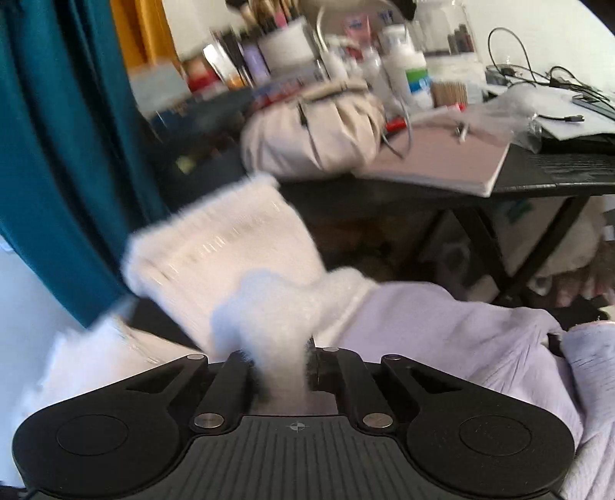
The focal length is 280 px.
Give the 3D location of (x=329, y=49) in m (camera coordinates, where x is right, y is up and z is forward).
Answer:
(0.080, 0.469, 0.482)

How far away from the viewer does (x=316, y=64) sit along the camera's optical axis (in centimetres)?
47.7

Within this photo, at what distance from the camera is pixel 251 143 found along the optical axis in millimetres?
382

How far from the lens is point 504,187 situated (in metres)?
0.23

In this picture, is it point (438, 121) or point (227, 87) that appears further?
point (227, 87)

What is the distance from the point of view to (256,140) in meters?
0.37

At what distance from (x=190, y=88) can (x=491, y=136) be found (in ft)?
1.92

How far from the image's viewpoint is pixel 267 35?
1.485ft

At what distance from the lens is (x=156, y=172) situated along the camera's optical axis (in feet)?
1.36

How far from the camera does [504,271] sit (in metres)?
0.41

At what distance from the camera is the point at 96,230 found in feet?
1.11

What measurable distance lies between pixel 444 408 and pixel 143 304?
29.6 centimetres

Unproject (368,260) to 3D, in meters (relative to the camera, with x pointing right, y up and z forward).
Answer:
(0.185, 0.019, 0.684)

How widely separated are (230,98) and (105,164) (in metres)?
0.23

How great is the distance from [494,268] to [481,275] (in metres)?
0.23

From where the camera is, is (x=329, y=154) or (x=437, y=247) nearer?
(x=329, y=154)

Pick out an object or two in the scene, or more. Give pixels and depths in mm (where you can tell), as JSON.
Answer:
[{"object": "cluttered black desk", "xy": [556, 174]}, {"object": "lilac garment", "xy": [461, 326], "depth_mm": 158}, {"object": "beige bag", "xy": [318, 131], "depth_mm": 312}]

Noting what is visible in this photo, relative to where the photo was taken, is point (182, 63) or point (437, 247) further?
point (437, 247)
